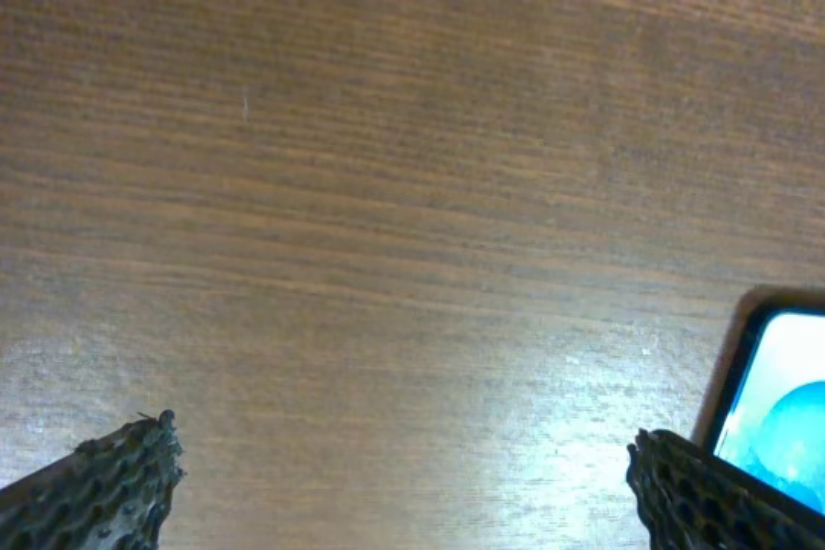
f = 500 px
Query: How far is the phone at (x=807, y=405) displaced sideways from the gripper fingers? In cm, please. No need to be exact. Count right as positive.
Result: 16
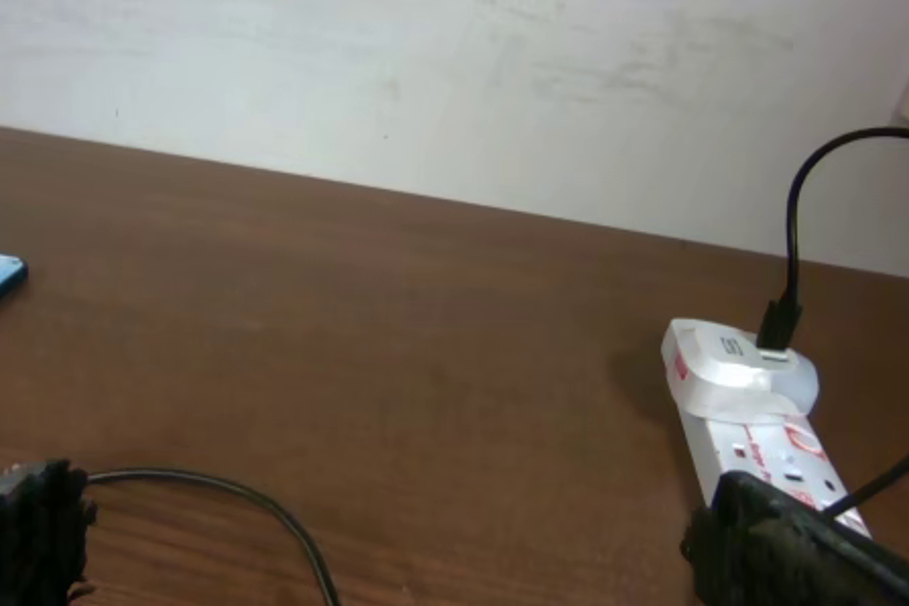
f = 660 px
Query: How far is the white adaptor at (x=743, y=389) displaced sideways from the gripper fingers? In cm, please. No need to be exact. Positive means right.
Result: 18
